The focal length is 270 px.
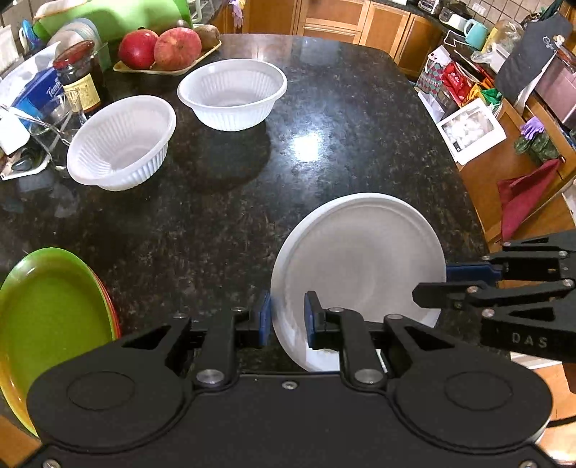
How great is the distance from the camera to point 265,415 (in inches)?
1.86

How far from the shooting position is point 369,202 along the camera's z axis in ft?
0.53

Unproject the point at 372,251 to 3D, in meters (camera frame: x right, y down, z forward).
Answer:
(0.056, 0.012, 0.180)

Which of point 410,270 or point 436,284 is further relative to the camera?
point 410,270

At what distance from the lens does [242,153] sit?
11.37 inches

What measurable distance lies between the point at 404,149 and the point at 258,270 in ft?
0.83

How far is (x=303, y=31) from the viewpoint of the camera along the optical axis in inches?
74.88

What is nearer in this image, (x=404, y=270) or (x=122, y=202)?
(x=404, y=270)

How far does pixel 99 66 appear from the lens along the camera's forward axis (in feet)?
0.79

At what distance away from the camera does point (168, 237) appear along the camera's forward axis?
0.23 m

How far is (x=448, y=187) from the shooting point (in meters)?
0.31

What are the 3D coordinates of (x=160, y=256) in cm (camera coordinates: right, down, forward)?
(-12.1, 2.0, 22.4)

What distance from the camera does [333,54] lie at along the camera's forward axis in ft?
1.45

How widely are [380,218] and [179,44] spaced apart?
0.39 m

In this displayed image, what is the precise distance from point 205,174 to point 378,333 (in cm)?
24.1

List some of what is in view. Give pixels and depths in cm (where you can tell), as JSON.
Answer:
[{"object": "dark jar", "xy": [77, 76]}, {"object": "black granite counter", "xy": [324, 108], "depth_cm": 34.6}, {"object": "white plate", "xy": [360, 259], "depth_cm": 18.1}]

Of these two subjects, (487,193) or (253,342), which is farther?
(487,193)

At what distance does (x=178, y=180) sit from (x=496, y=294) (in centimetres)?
29.2
